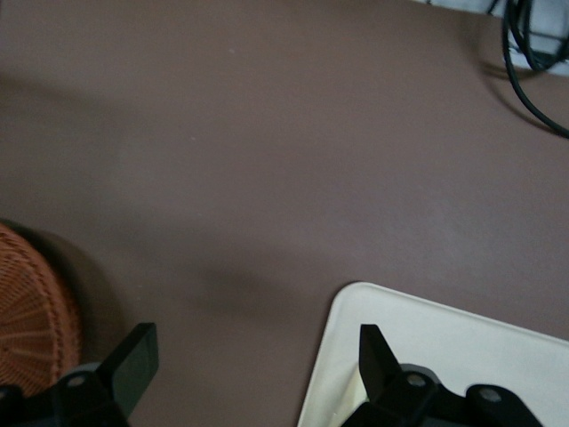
From the lens, the spot at pixel (44, 343) is about 15.4 inches away.
Seen from the camera, the spot at pixel (268, 215) lies at a depth of 15.4 inches.
The depth of the spot at pixel (354, 220) is 15.0 inches.
The distance between the camera and the spot at pixel (389, 239) comes out to 14.8 inches.
Taking depth into account, the spot at pixel (354, 220) and the spot at pixel (258, 285) are 5.1 inches apart.
The range from the camera to the spot at pixel (258, 285) is 15.3 inches.
Between the spot at pixel (458, 268) and the spot at pixel (53, 94), the one more in the foreground is the spot at pixel (458, 268).
The straight-line distance between the spot at pixel (458, 268) and the spot at pixel (389, 239) is 3.0 inches.
